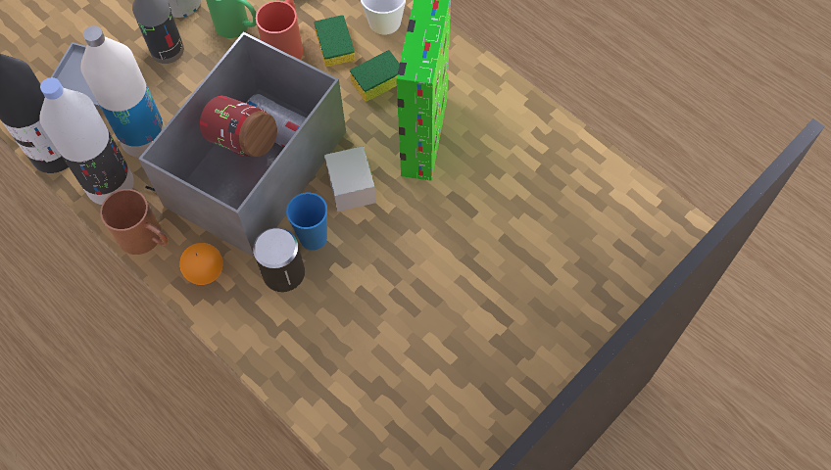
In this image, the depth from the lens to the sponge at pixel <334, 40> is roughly 1.86 m.
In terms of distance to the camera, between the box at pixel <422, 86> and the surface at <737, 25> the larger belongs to the surface at <737, 25>.
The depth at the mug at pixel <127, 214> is 1.72 m.
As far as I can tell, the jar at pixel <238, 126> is 1.59 m from the camera.
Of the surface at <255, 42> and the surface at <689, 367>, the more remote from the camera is the surface at <689, 367>.
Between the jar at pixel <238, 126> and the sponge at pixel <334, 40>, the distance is 0.36 m.
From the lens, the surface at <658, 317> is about 1.34 m away.
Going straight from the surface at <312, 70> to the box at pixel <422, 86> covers 0.26 m.
